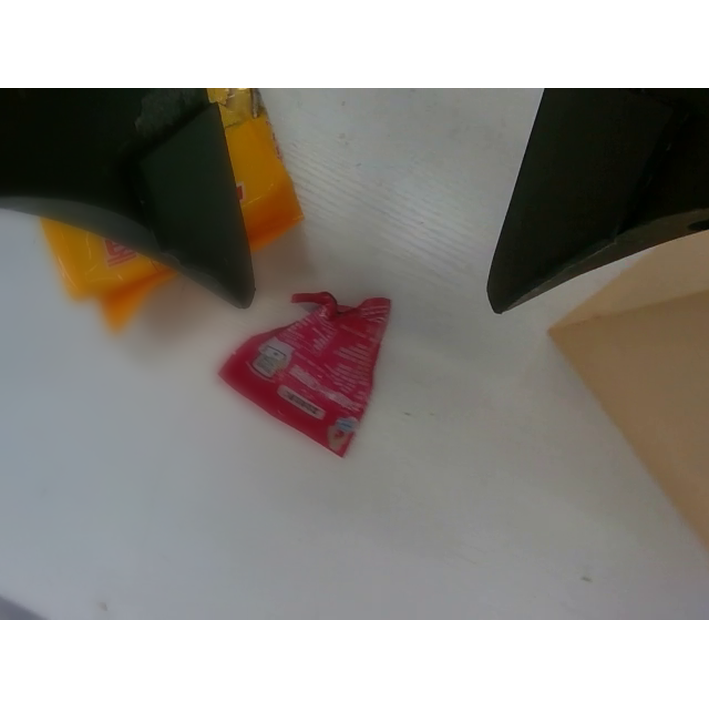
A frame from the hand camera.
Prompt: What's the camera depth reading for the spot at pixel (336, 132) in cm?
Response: It's roughly 29.1 centimetres from the lens.

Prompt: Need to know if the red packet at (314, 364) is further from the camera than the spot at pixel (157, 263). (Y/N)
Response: Y

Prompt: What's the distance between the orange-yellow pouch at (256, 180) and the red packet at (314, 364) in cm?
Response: roughly 10.7 centimetres

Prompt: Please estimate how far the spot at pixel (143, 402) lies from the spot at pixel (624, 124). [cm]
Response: Best guess: 28.5 centimetres.

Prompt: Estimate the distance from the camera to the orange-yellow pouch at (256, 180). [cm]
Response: About 22.4 centimetres from the camera.

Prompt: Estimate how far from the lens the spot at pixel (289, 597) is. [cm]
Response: 27.2 centimetres or so.

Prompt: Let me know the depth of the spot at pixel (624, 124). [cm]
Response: About 7.7 centimetres.

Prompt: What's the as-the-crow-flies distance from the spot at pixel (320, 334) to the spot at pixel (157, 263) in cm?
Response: Best guess: 9.5 centimetres.

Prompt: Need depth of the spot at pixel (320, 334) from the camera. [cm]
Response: It's about 25.4 centimetres away.

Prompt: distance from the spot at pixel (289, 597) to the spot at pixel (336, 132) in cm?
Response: Estimated: 30.4 centimetres.

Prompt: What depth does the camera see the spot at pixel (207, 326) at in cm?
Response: I'd estimate 28.3 centimetres.

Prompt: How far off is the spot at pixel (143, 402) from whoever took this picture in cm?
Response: That's 28.0 centimetres.

